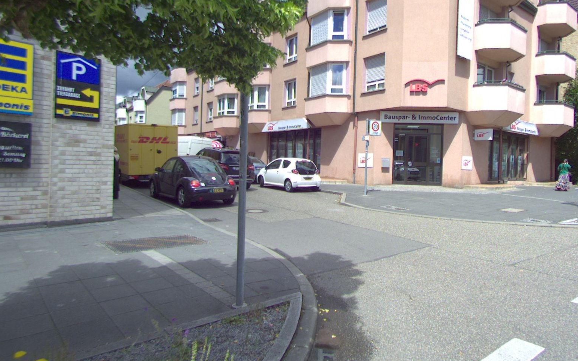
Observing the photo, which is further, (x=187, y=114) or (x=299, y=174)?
(x=187, y=114)

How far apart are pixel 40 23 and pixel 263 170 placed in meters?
15.7

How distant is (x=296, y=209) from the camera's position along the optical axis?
36.2 ft

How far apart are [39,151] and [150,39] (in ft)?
20.6

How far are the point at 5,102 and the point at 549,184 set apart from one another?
79.4ft

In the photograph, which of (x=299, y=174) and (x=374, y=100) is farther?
(x=374, y=100)

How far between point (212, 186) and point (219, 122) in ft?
63.9

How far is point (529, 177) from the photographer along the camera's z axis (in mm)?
21739

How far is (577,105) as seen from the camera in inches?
828

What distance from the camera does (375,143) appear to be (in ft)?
58.6

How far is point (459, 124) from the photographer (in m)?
17.1

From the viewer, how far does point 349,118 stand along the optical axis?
19.3 meters

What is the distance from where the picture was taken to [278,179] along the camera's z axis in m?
16.8

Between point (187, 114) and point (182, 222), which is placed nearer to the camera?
point (182, 222)

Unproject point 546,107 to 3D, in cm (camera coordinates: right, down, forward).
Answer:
(1461, -397, 2031)

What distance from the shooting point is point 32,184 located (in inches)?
283

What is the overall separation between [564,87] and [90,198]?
2979 centimetres

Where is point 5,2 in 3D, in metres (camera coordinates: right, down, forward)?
(-1.30, -0.79, 1.73)

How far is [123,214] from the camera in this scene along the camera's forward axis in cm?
889

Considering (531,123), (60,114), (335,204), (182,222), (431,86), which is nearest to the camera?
(60,114)

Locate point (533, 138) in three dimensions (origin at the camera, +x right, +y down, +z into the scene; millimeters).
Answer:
(14642, -2408, 21526)

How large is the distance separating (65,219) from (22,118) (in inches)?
77.7

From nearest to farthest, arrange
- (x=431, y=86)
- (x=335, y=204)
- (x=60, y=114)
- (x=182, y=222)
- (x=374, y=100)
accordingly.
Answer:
(x=60, y=114) → (x=182, y=222) → (x=335, y=204) → (x=431, y=86) → (x=374, y=100)
